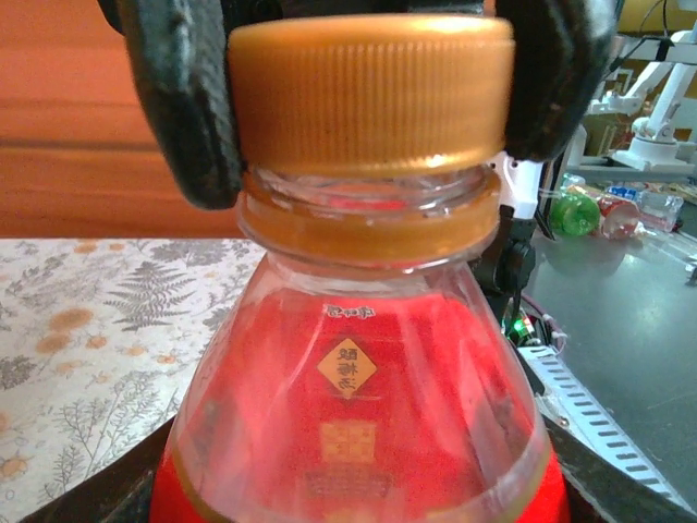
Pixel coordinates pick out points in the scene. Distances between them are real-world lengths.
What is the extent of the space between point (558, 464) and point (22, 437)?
0.39 meters

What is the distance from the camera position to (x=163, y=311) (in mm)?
469

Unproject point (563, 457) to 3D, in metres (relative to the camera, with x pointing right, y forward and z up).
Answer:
(0.034, 0.067, -0.031)

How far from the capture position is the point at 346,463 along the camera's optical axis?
0.06 metres

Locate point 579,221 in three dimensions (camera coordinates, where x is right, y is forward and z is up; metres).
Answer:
(0.387, 0.709, 0.065)

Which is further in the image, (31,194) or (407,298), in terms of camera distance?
(31,194)

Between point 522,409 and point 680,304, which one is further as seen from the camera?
point 680,304

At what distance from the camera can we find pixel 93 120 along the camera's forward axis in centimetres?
58.8

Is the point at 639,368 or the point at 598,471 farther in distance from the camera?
the point at 639,368

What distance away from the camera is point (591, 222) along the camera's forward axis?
2.314 feet

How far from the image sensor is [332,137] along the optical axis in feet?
0.17

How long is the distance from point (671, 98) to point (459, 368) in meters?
1.33

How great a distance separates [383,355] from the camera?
0.214ft

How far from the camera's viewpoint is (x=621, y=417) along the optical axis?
37.0 centimetres

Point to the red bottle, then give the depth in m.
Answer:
(358, 435), 0.063 m

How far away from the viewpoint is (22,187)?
2.024 ft

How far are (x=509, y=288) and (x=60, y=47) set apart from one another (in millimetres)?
622

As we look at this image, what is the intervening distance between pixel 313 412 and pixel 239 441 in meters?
0.01
